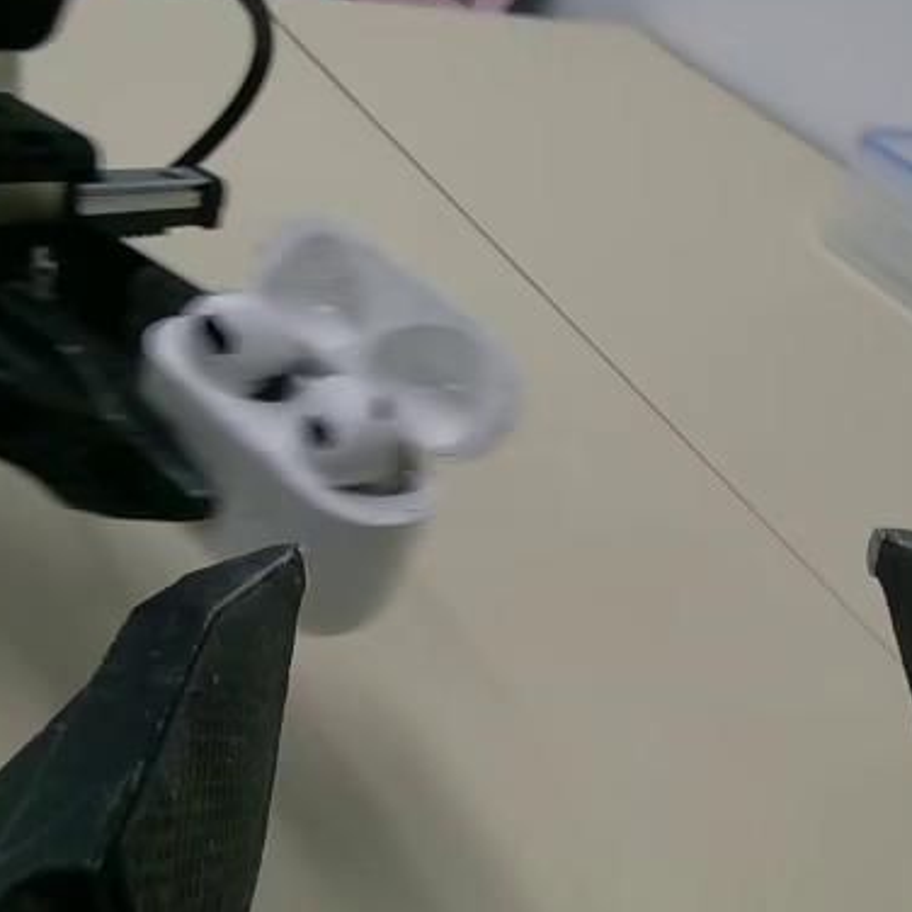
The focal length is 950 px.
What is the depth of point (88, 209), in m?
0.179
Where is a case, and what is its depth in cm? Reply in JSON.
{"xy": [309, 459], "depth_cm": 12.6}
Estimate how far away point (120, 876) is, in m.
0.058
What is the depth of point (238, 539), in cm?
13.5
